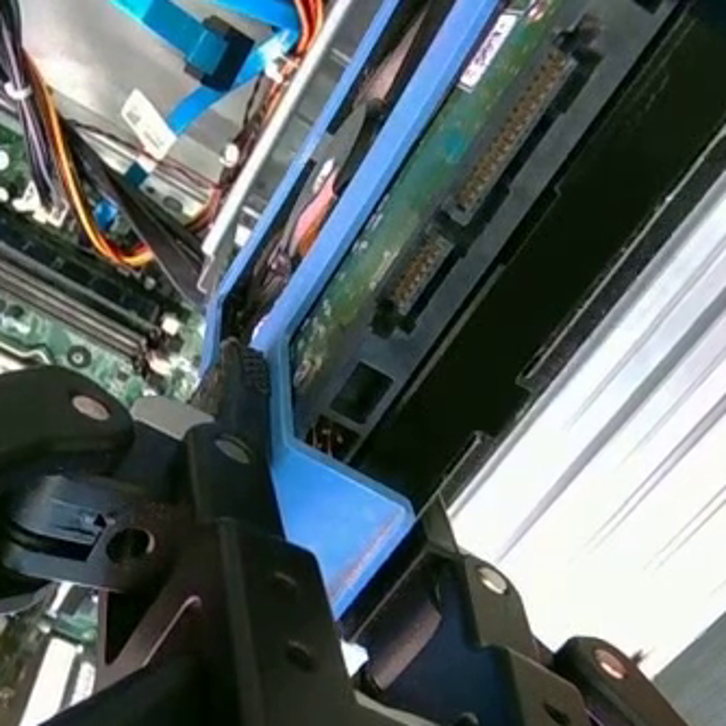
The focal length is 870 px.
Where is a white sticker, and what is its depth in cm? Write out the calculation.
Location: (140, 114)
Endpoints: (129, 100), (166, 151)
Size in pixels = √((166 - 129)² + (151 - 100)²) = 63 px
True size ≈ 2.4 cm
Depth = focal length · true size / size in pixels = 870 · 2.4 / 63 = 33.1 cm
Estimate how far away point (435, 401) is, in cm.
13.4
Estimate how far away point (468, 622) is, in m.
0.113
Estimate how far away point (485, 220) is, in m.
0.124
